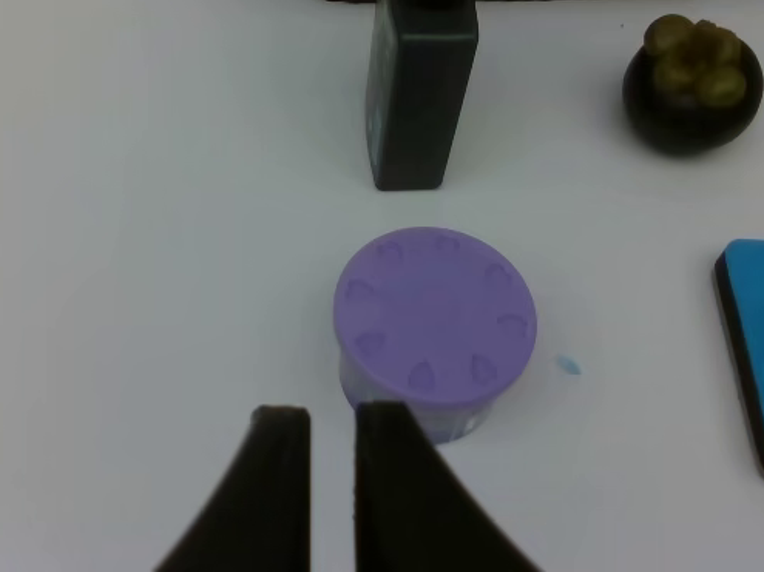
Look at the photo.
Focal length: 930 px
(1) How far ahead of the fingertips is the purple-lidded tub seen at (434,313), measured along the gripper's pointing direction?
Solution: 8.1 inches
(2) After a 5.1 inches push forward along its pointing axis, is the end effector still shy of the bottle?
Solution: yes
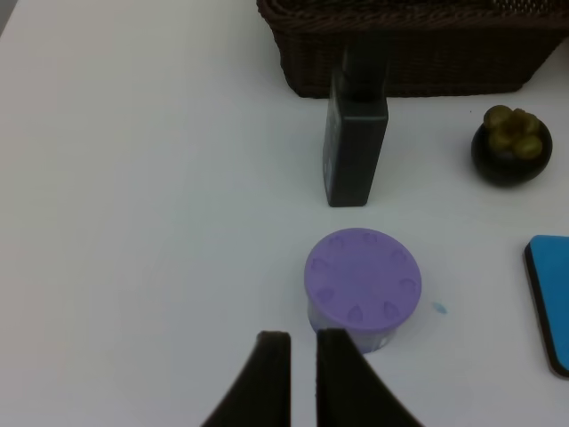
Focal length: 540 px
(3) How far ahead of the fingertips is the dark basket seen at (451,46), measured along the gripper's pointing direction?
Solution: 15.0 inches
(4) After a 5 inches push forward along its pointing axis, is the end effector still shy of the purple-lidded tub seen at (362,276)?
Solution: yes
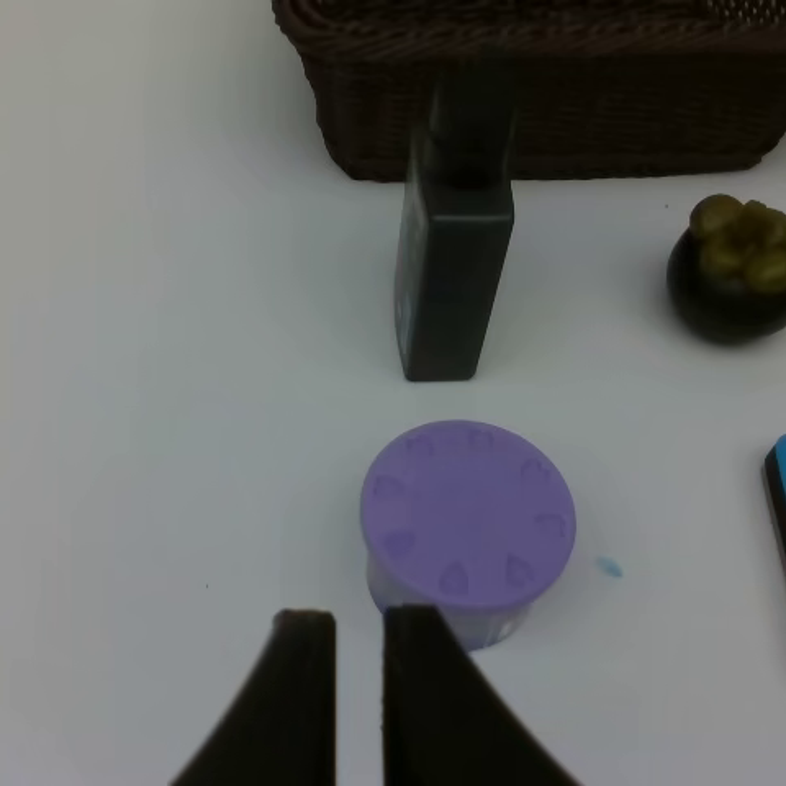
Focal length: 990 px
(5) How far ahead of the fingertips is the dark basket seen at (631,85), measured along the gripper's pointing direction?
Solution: 15.0 inches
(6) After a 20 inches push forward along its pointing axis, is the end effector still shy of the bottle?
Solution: no
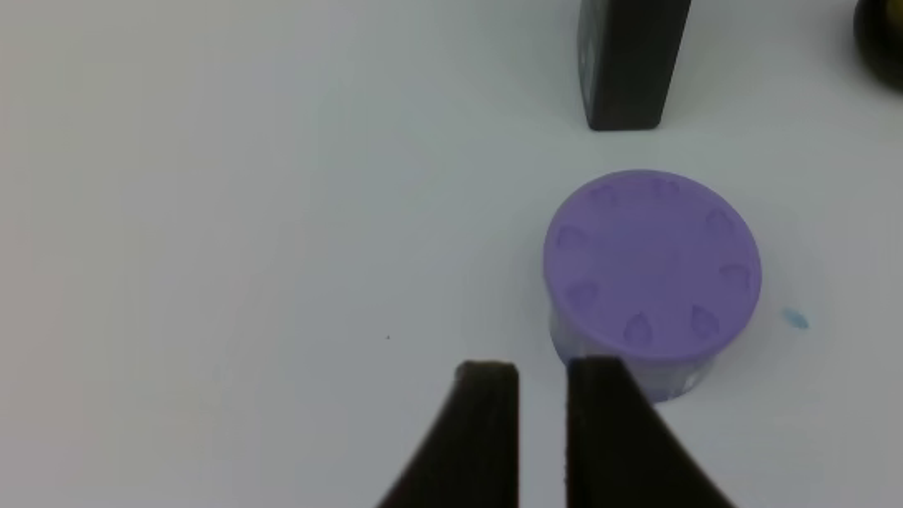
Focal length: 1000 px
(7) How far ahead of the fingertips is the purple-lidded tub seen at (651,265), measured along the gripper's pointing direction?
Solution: 8.6 inches
